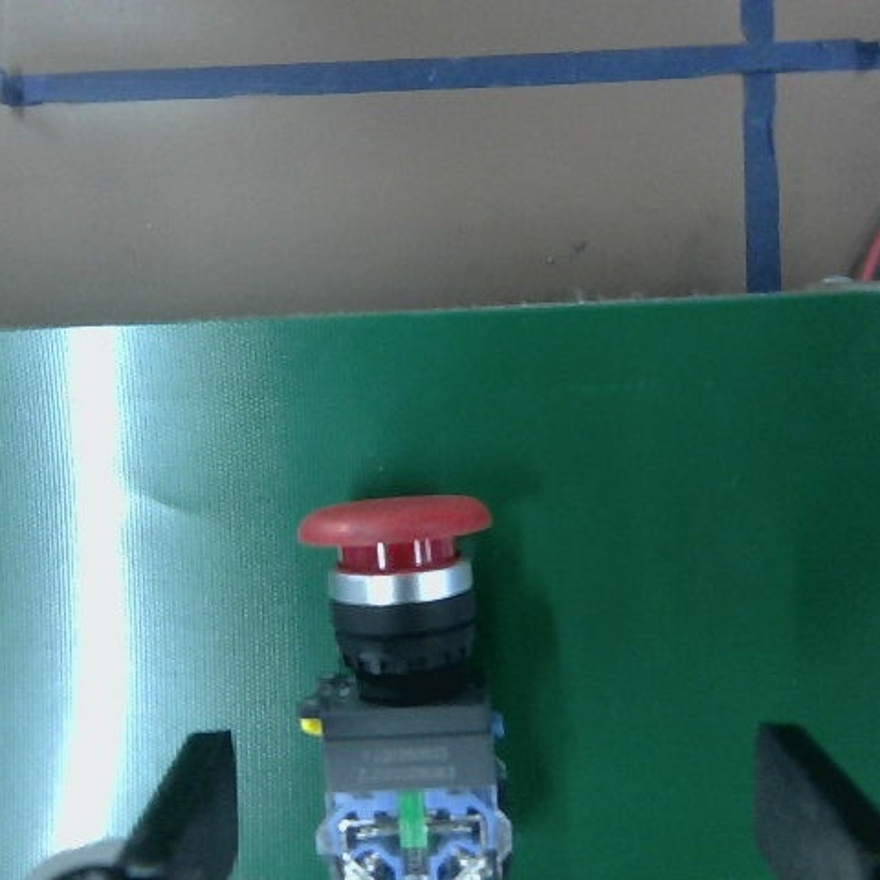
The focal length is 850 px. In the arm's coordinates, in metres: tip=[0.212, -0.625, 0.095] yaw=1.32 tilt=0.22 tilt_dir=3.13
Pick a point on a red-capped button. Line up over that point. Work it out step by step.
Red-capped button: pixel (391, 633)
Spot straight below the gripper: (489, 732)
Offset right in the picture ≈ -0.019 m
Offset up in the picture ≈ 0.020 m
Picture right, in the arm's axes = (cos(yaw), sin(yaw)) = (cos(1.32), sin(1.32)) = (0.248, 0.969)
Picture up, in the arm's axes = (-sin(yaw), cos(yaw)) = (-0.969, 0.248)
Move = offset right * picture right + offset up * picture up = -0.019 * (0.248, 0.969) + 0.020 * (-0.969, 0.248) = (-0.024, -0.013) m
Target = tip + move = (0.212, -0.625) + (-0.024, -0.013) = (0.188, -0.638) m
Length of the move = sqrt((-0.024)^2 + (-0.013)^2) = 0.027 m
Lined up before the move (within 0.02 m)? 0.027 >= 0.02, so no
